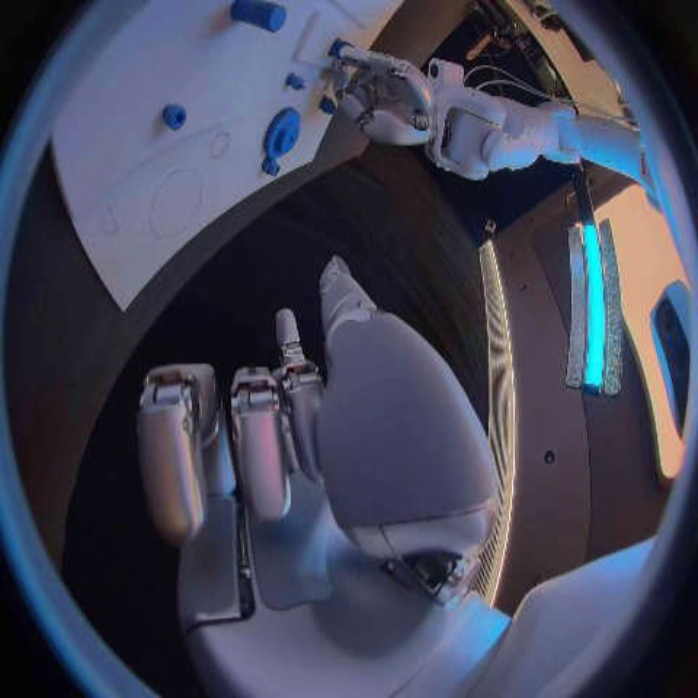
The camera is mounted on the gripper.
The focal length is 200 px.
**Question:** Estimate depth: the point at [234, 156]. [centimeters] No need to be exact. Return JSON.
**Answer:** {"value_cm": 16}

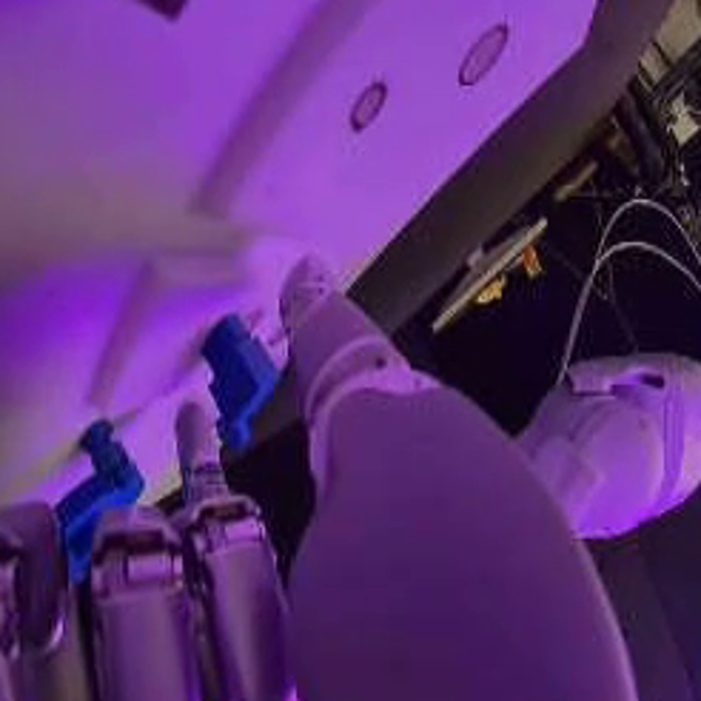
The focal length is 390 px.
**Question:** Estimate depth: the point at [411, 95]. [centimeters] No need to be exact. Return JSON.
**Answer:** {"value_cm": 11}

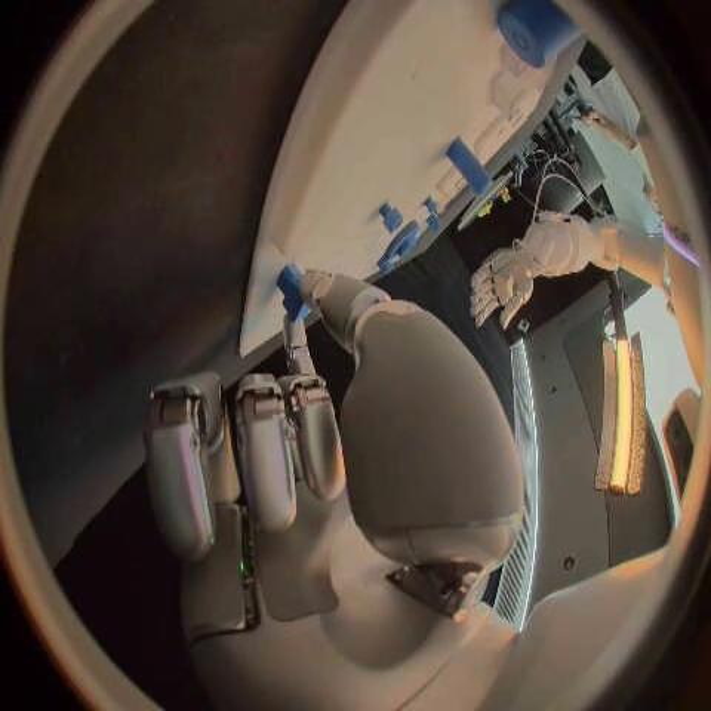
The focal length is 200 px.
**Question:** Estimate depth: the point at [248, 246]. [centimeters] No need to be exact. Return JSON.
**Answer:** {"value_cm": 9}

